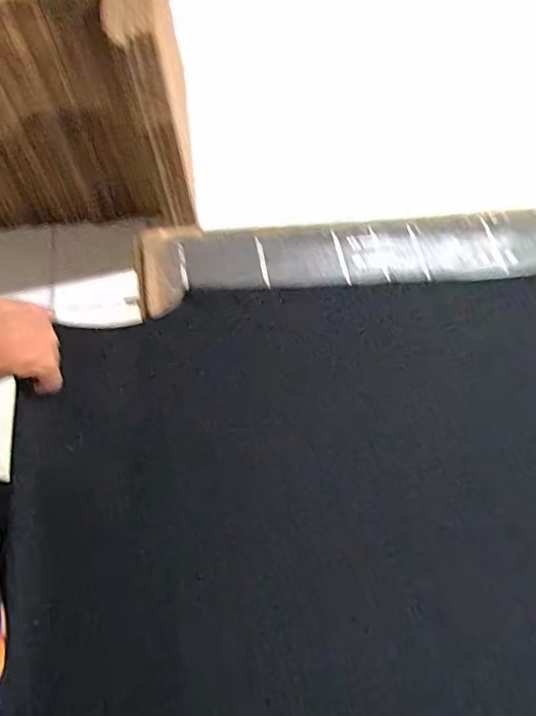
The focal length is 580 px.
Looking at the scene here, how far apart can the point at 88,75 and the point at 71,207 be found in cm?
48.7

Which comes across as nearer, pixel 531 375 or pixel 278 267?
pixel 278 267

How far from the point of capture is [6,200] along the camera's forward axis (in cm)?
132.9

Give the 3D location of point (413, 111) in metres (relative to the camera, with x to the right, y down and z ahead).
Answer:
(0.622, -1.082, 2.472)

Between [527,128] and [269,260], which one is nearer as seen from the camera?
[269,260]

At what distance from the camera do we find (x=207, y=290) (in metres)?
0.711

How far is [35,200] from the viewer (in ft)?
4.430

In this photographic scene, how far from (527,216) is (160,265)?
1.630ft

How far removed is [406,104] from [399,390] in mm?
2097

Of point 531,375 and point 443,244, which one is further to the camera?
point 531,375

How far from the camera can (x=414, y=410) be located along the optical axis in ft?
2.517

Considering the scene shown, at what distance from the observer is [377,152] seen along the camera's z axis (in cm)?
256.2

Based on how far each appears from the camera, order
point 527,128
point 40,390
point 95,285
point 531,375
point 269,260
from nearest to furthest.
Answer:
point 40,390 → point 269,260 → point 531,375 → point 95,285 → point 527,128

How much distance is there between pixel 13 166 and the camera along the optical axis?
1.185 meters

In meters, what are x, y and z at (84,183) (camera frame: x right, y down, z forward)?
(-0.440, -0.417, 1.279)

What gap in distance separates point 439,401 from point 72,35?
2.652 feet

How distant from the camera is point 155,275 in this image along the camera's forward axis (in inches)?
27.49

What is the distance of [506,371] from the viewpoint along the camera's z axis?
0.898 metres

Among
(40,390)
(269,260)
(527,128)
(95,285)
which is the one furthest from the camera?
(527,128)

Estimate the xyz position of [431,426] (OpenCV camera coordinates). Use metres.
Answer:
(0.181, 0.064, 0.773)

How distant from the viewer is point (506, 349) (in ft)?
2.927

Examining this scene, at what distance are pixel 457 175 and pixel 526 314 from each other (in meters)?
1.866

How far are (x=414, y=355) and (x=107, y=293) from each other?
94.9cm
